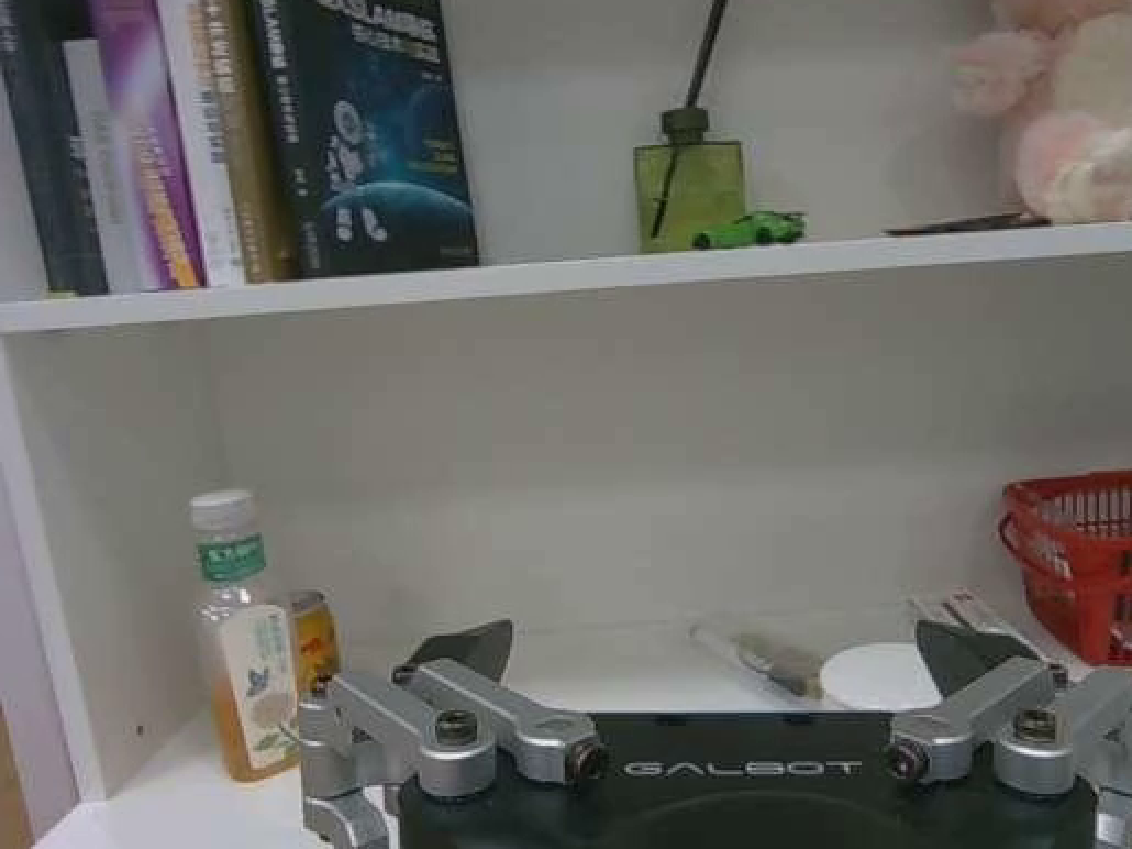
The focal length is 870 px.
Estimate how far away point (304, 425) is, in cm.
78.7
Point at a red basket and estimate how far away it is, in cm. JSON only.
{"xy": [1130, 597], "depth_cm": 65.5}
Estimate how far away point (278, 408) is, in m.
0.783
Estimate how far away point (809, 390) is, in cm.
78.9
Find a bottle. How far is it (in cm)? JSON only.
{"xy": [245, 630], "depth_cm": 58.9}
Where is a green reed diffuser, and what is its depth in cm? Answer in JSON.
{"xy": [691, 179], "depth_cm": 71.2}
